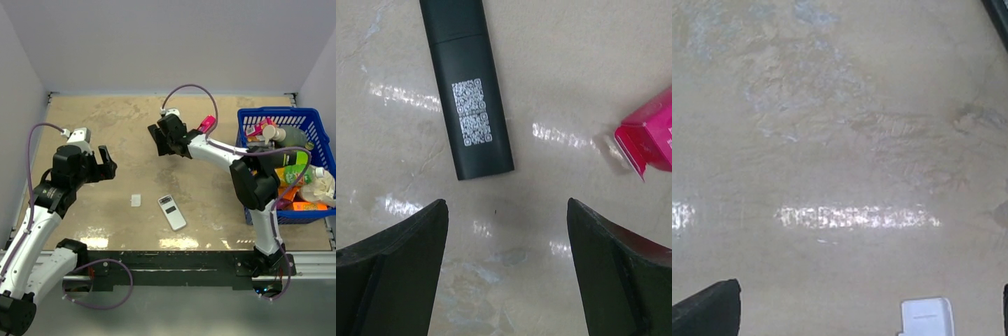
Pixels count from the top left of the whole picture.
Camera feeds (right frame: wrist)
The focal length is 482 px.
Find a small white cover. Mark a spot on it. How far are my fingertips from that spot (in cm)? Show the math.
Where the fingertips would meet: at (870, 295), depth ≈ 14.8 cm
Small white cover: at (928, 334), depth ≈ 34.3 cm
Ahead = object depth - fingertip depth = 34.3 - 14.8 = 19.5 cm
Right of the fingertips ≈ 3.1 cm
Down from the fingertips ≈ 6.0 cm
Total distance = sqrt(ahead^2 + right^2 + down^2) = sqrt(19.5^2 + 3.1^2 + 6.0^2) = 20.6 cm
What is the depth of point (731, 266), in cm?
31.2
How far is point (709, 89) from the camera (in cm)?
32.2
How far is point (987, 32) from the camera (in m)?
0.39
